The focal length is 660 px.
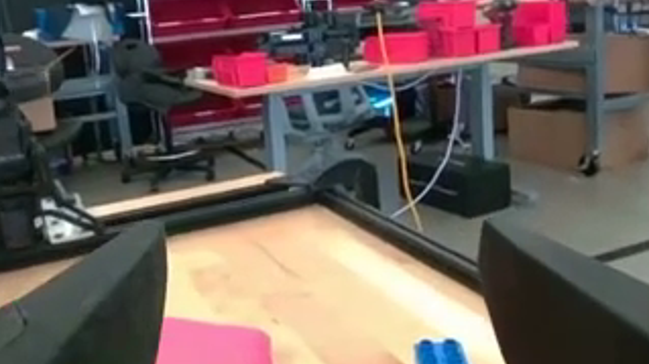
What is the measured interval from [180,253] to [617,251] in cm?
244.9

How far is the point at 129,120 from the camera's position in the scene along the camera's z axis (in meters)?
4.117

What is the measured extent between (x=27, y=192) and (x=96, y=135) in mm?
3791

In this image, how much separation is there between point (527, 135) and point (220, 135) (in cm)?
187.8

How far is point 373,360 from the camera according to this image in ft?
1.604

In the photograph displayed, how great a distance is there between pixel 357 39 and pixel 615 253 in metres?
1.366

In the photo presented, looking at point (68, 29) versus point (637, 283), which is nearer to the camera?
point (637, 283)

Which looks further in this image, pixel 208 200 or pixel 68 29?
pixel 68 29

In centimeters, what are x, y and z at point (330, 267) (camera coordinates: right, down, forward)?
(0.4, 8.2, 65.1)

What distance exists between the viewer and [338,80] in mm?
2660

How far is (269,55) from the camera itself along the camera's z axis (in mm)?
2875

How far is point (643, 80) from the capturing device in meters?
3.735

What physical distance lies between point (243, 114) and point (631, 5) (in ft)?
7.628

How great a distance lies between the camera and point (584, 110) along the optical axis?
3684mm

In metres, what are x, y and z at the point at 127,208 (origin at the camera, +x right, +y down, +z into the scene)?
(-0.253, 0.033, 0.823)

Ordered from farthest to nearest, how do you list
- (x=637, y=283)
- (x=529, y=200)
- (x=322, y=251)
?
(x=529, y=200), (x=322, y=251), (x=637, y=283)

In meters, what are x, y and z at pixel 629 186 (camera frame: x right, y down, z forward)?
(1.527, 0.012, 3.494)

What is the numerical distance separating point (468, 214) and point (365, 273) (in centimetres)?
271.8

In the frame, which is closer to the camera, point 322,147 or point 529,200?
point 529,200

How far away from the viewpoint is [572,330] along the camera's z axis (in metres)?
0.084

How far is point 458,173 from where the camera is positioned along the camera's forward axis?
3323mm

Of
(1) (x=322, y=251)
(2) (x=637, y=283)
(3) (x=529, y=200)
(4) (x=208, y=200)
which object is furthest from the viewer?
(3) (x=529, y=200)

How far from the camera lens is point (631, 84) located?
3.713 metres
